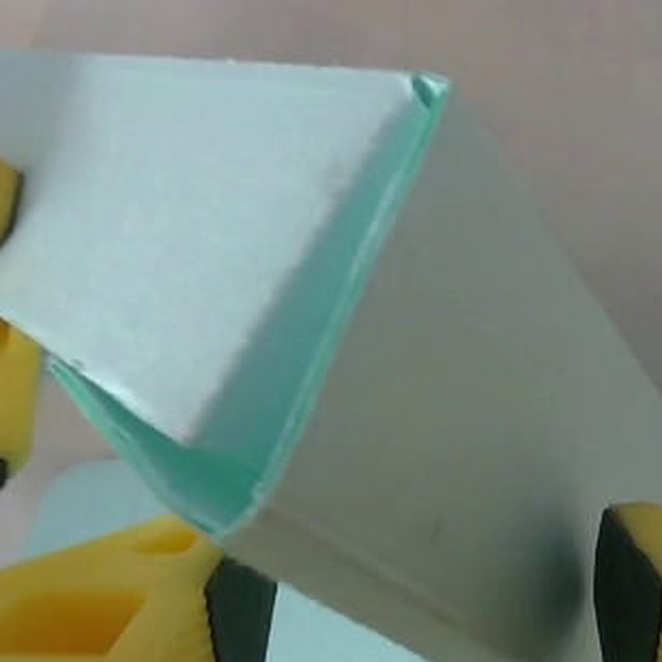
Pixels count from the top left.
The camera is 14.5 cm above the work surface.
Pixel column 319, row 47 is 0.0 cm above the work surface.
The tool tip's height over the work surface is 6.8 cm.
